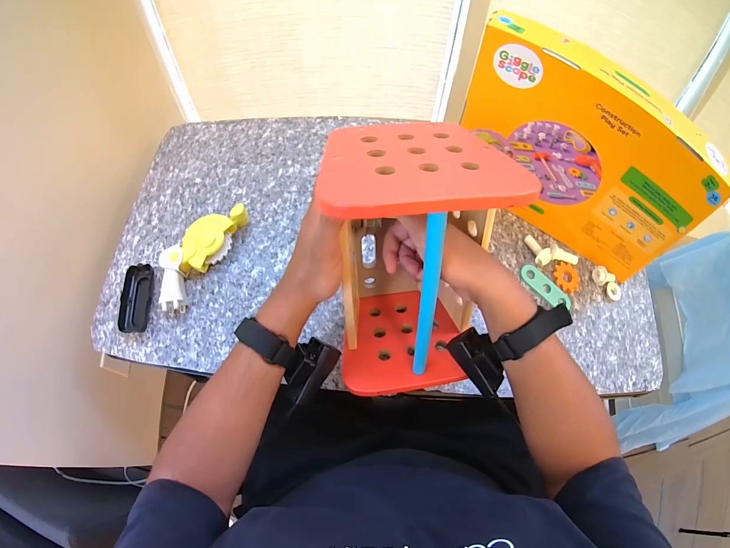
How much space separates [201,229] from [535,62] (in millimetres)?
508

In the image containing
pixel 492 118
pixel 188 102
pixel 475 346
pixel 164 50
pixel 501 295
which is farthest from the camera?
pixel 188 102

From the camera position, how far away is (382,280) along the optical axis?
0.482m

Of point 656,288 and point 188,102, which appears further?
point 188,102

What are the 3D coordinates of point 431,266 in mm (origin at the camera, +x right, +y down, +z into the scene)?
(54, -6, 293)

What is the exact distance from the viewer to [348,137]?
32.4 centimetres

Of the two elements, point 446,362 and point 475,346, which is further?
point 446,362

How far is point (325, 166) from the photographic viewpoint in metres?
0.278

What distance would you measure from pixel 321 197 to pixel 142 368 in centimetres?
77.3

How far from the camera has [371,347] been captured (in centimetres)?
42.5

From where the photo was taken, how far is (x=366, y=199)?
9.63 inches

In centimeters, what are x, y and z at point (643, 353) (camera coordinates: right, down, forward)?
(48.7, 12.6, 48.2)

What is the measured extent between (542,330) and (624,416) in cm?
99.9

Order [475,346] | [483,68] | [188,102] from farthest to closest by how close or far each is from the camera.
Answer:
[188,102]
[483,68]
[475,346]

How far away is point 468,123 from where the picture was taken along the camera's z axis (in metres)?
0.474

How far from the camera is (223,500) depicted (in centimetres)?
28.7

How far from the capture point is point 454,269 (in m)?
0.309

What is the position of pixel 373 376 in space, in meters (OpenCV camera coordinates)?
(0.010, 0.116, 0.401)

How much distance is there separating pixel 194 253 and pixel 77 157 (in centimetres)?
60.3

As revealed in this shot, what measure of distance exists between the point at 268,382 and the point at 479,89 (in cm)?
43.8

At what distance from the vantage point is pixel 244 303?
0.492m

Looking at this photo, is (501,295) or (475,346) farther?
(475,346)

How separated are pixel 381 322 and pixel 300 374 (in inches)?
5.78
